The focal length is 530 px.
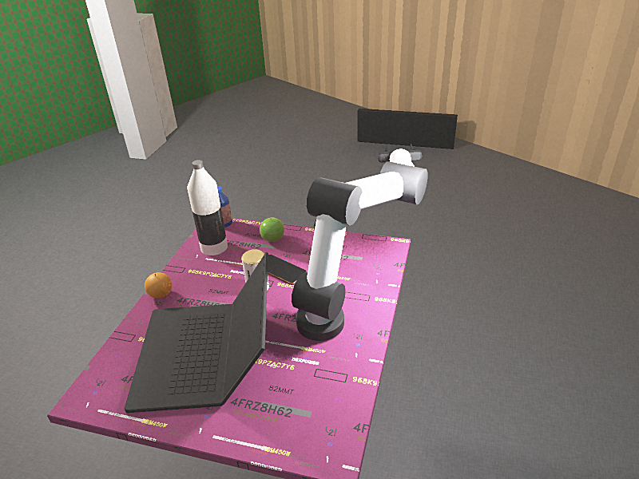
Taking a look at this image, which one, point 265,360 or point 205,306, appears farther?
point 205,306

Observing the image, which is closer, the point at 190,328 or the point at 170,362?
the point at 170,362

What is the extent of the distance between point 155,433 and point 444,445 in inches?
45.95

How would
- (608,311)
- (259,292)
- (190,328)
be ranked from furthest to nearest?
(608,311) > (190,328) > (259,292)

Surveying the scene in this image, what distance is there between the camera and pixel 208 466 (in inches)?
75.12

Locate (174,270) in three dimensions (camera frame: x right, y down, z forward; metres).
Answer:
(-0.451, 0.096, 1.642)

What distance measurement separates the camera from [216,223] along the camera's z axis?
163.5cm

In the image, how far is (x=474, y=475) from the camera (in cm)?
183.9

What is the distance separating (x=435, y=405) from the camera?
207.8cm

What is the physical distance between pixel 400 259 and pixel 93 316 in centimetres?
167.2

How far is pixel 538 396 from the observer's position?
2.091 metres

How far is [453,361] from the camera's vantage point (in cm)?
225.3

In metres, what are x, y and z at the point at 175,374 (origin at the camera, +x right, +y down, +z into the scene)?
(-0.353, 0.329, 1.291)

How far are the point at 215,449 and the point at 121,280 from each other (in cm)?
185.9

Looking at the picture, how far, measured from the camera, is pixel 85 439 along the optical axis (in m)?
2.020

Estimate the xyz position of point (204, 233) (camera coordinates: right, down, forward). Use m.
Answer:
(-0.360, -0.019, 1.646)

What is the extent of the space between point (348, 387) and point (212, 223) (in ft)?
2.228

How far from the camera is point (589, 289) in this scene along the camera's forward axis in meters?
2.578

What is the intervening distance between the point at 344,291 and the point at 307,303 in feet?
0.355

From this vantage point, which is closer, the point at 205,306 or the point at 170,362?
the point at 170,362

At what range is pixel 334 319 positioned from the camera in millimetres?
1388

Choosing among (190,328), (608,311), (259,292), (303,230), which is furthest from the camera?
(608,311)

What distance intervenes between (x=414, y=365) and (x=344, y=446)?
1173 millimetres
